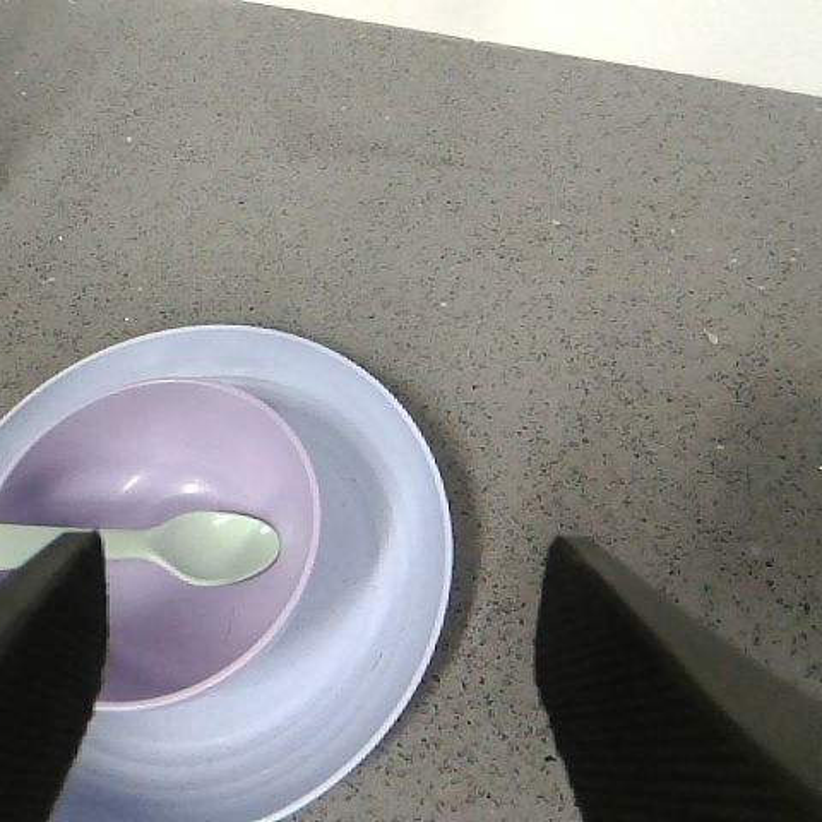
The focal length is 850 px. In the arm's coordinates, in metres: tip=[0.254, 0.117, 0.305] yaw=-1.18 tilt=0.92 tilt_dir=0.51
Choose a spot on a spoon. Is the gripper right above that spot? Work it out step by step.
Spoon: at (204, 547)
Spot straight below the gripper: (408, 781)
Gap right in the picture: about -0.081 m
Gap up in the picture: about 0.087 m
Picture right, in the arm's axes = (cos(yaw), sin(yaw)) = (cos(-1.18), sin(-1.18)) = (0.381, -0.925)
Picture up, in the arm's axes = (-sin(yaw), cos(yaw)) = (0.925, 0.381)
Move = gap right * picture right + gap up * picture up = -0.081 * (0.381, -0.925) + 0.087 * (0.925, 0.381) = (0.050, 0.108) m
Target = tip + move = (0.254, 0.117) + (0.050, 0.108) = (0.304, 0.225) m
Distance to move = sqrt(0.050^2 + 0.108^2) = 0.119 m
Lined up (within 0.02 m)? 0.119 >= 0.02, so no
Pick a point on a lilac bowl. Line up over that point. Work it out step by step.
Lilac bowl: at (163, 449)
Spot straight below the gripper: (408, 781)
Gap right in the picture: about -0.102 m
Gap up in the picture: about 0.133 m
Picture right, in the arm's axes = (cos(yaw), sin(yaw)) = (cos(-1.18), sin(-1.18)) = (0.381, -0.925)
Picture up, in the arm's axes = (-sin(yaw), cos(yaw)) = (0.925, 0.381)
Move = gap right * picture right + gap up * picture up = -0.102 * (0.381, -0.925) + 0.133 * (0.925, 0.381) = (0.084, 0.145) m
Target = tip + move = (0.254, 0.117) + (0.084, 0.145) = (0.338, 0.262) m
Distance to move = sqrt(0.084^2 + 0.145^2) = 0.168 m
Lined up before moving (within 0.02 m)? 0.168 >= 0.02, so no
